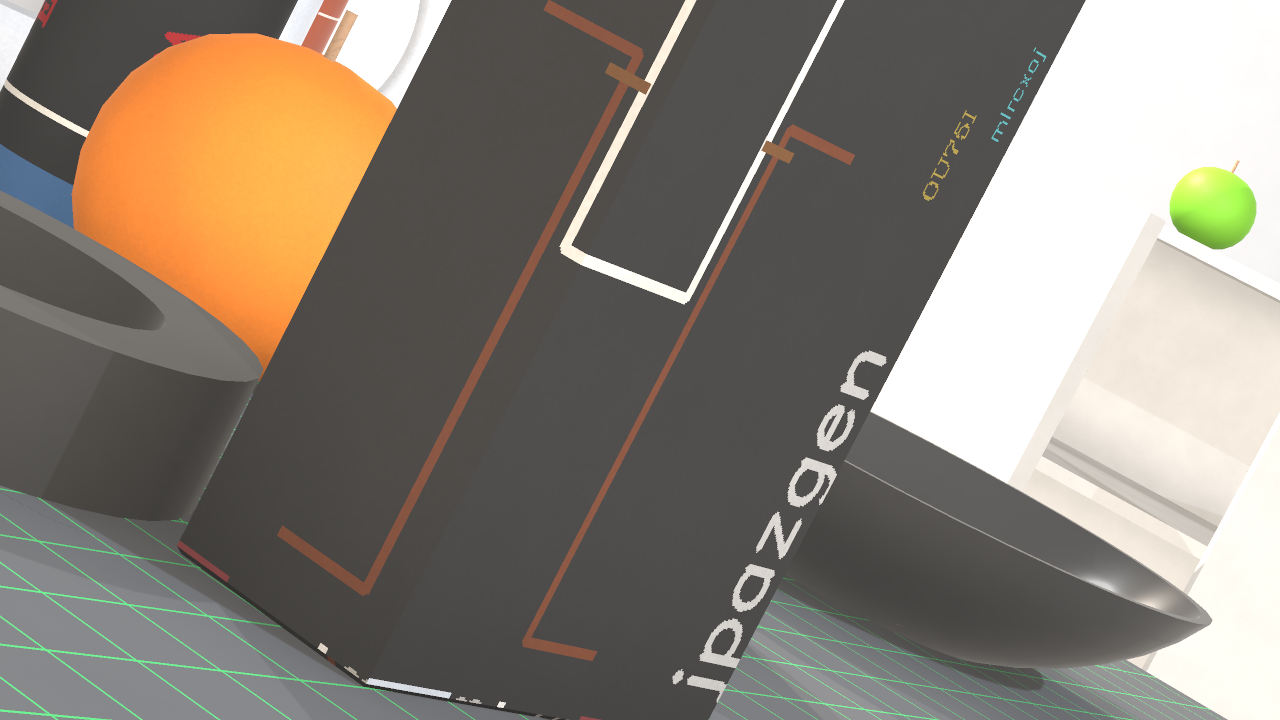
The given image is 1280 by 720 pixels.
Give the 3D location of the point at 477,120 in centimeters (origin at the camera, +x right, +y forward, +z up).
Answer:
(-2.3, 47.1, 3.4)

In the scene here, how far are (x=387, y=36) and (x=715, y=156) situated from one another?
382.4 cm

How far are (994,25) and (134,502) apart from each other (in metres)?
0.149

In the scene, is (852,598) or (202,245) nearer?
(202,245)

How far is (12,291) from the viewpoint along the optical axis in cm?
47.9

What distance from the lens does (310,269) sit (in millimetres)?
617

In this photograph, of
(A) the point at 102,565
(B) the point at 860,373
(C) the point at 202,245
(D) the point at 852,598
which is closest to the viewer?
(A) the point at 102,565

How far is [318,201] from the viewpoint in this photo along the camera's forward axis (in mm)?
615

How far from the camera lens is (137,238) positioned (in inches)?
24.31

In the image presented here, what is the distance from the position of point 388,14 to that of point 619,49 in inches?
150.61

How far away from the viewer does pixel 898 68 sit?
0.492 meters

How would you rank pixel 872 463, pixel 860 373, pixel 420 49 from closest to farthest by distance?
pixel 860 373
pixel 872 463
pixel 420 49

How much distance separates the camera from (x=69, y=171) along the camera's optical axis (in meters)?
0.687

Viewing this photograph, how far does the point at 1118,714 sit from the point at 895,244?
337 mm

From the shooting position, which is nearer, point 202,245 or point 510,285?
point 510,285

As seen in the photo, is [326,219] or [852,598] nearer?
[326,219]

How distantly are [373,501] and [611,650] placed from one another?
0.055 m

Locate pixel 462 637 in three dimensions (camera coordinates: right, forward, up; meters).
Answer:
(-0.026, 0.474, -0.040)

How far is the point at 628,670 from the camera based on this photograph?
20.10 inches

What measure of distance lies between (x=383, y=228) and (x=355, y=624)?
0.057 metres

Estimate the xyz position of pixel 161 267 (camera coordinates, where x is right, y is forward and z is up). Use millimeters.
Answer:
(-90, 617, 17)

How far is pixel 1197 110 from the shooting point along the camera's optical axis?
15.333 ft

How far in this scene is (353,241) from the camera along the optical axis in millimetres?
479
